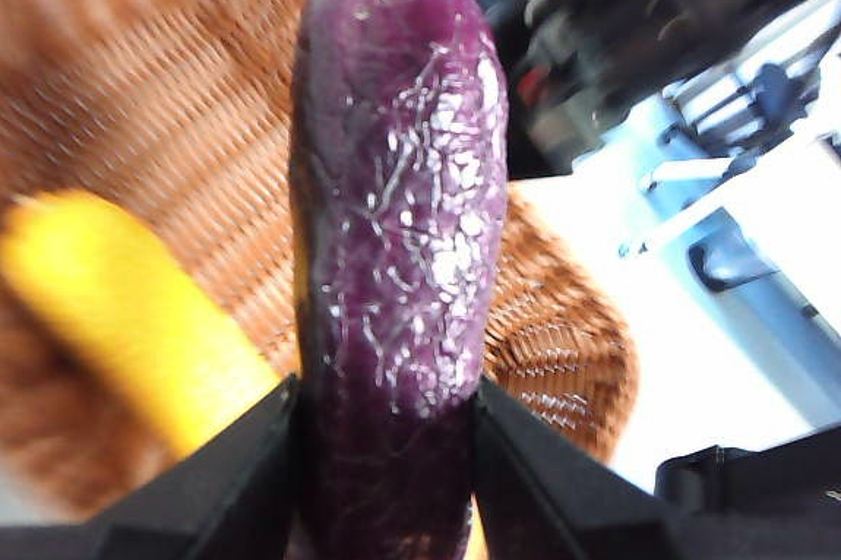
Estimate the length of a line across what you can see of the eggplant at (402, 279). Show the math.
Actual span ≈ 3.1 cm
Opposite edges: (303, 279), (491, 280)
Span in the image = √((491 − 303)² + (280 − 279)²) = 188 px
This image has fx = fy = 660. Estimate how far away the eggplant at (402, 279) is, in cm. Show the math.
Depth = focal length × actual span ÷ span in the image = 660 × 3.1 ÷ 188 = 10.9 cm
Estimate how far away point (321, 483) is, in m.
0.11
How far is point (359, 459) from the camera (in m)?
0.11
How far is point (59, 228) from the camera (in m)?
0.23
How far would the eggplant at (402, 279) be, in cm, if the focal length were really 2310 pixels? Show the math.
Depth = focal length × actual span ÷ span in the image = 2310 × 3.1 ÷ 188 = 38.1 cm
